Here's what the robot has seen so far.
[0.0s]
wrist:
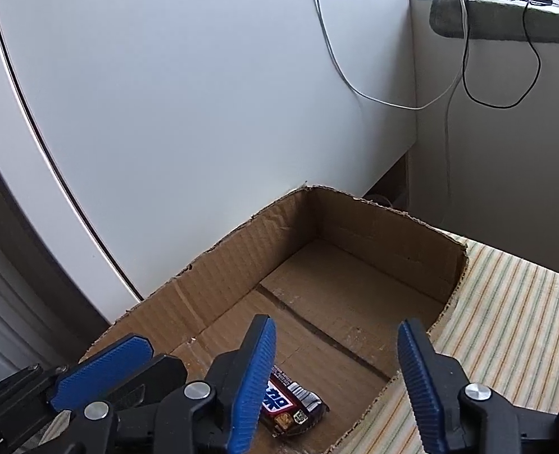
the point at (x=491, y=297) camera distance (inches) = 9.4
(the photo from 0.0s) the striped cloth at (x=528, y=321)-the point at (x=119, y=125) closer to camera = striped cloth at (x=528, y=321)
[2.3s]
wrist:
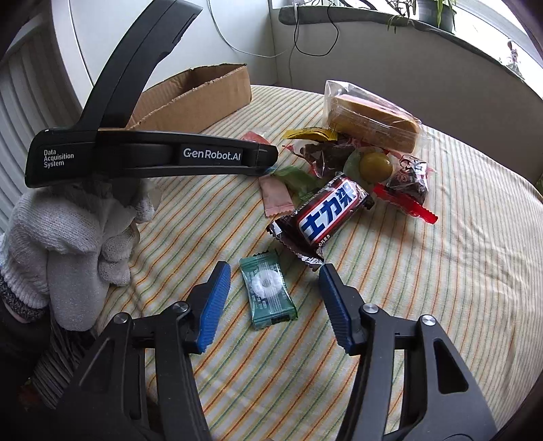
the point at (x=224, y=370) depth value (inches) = 3.7
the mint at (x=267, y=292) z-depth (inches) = 4.7
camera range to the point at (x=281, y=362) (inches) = 3.7
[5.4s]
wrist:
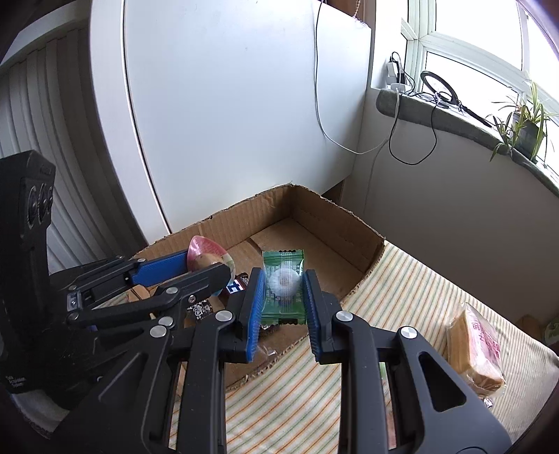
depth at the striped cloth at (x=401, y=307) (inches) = 8.8
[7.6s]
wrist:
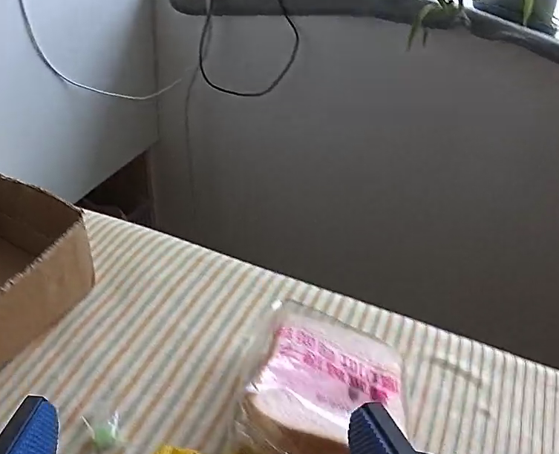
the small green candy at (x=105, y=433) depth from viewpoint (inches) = 8.7
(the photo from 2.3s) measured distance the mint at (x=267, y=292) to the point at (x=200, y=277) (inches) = 1.9
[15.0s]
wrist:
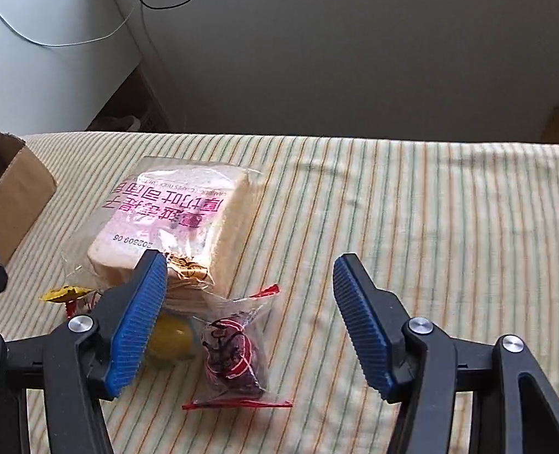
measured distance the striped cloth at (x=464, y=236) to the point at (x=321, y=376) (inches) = 4.8
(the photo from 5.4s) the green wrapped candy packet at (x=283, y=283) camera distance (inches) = 4.8
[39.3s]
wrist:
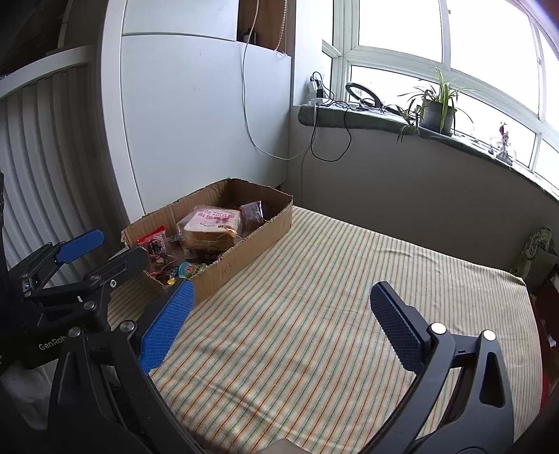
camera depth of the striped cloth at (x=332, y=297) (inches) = 10.8
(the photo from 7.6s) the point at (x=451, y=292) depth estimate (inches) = 28.7
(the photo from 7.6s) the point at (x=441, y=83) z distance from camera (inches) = 23.0
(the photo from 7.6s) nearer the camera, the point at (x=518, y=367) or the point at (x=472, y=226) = point at (x=518, y=367)
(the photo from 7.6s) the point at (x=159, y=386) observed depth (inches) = 10.1
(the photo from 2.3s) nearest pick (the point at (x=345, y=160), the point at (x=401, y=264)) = point at (x=401, y=264)
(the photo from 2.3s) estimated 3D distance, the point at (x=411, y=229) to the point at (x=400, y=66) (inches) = 23.3
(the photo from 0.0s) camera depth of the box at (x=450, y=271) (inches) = 9.2
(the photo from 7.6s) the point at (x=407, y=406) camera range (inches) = 10.4
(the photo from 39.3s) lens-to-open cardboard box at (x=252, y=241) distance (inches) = 11.4
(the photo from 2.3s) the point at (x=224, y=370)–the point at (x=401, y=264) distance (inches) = 5.2
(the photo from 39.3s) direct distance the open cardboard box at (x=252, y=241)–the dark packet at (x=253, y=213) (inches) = 3.5
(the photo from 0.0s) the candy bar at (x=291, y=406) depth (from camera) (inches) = 8.0
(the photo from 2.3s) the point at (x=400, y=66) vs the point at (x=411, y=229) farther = point at (x=400, y=66)
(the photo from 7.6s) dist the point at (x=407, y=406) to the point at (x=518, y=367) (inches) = 4.1
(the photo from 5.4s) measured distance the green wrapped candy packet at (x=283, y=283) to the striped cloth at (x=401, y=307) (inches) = 7.7
